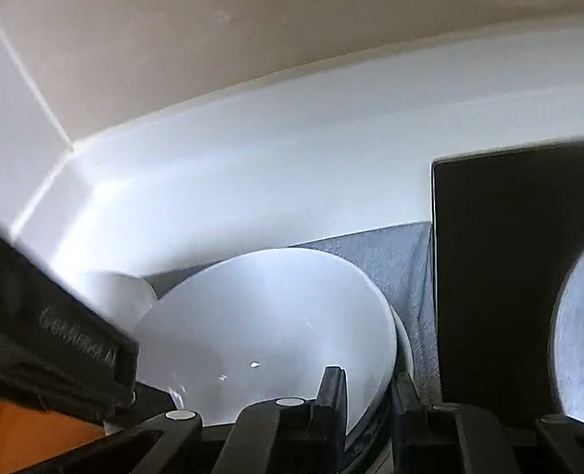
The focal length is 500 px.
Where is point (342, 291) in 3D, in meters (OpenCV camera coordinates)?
(0.018, 0.019, 0.179)

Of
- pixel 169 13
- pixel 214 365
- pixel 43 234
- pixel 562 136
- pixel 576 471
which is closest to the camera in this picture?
pixel 576 471

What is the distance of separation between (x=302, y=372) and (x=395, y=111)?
27.5cm

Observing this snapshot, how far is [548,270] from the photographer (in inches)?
9.75

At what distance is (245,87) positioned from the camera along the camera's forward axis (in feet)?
1.383

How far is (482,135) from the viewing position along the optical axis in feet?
1.145

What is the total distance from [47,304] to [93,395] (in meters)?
0.031

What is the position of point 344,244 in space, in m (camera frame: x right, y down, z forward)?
(0.032, 0.005, 0.310)

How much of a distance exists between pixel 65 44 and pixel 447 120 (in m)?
0.348

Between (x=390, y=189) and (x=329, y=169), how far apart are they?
2.37 inches

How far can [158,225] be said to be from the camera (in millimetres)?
420

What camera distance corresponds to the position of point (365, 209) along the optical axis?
0.337 meters

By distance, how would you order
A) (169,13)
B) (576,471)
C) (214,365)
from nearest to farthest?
(576,471)
(214,365)
(169,13)

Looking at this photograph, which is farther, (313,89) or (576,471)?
(313,89)

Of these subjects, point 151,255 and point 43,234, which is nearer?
point 151,255

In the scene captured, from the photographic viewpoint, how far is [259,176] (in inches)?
16.24

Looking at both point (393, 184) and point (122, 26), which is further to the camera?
point (122, 26)

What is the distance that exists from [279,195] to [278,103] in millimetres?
89

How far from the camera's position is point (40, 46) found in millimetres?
418

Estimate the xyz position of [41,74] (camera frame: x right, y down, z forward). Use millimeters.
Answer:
(-252, -160, 441)

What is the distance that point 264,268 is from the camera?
202 millimetres

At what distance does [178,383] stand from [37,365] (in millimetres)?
102

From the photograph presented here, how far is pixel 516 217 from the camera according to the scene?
0.925ft
